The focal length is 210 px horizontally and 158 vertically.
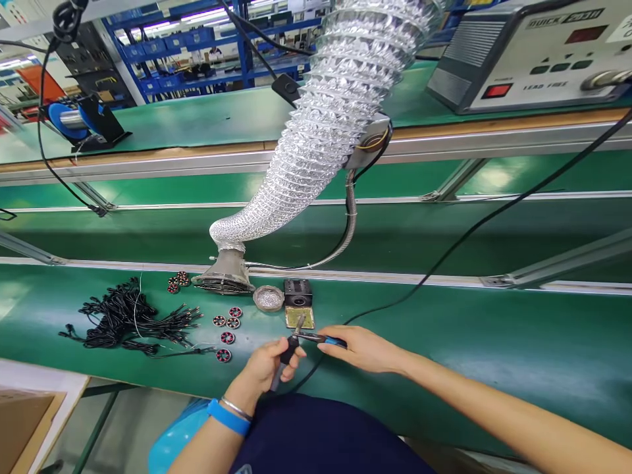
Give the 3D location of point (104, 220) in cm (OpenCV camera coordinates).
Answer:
(-107.7, -12.1, 80.7)

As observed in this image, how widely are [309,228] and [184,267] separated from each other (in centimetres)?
53.0

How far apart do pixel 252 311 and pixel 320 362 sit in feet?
0.725

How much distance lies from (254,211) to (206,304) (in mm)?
459

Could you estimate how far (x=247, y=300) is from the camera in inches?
23.65

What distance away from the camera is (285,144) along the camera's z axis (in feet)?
0.790

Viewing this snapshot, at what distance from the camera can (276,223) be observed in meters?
0.361

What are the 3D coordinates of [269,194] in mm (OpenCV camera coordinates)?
(-64, -81, 297)

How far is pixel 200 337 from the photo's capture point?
1.633 feet

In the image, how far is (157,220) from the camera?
97.6 centimetres

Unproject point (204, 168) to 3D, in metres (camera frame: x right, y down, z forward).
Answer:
(-0.225, -0.196, 0.401)

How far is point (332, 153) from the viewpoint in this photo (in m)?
0.243

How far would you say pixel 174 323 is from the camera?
48.0cm

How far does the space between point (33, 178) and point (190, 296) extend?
1.930 ft

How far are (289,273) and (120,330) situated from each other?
54.0cm

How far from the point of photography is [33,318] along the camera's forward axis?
40.7 centimetres

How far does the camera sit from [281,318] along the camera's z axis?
1.933ft

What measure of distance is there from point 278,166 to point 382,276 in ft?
1.956
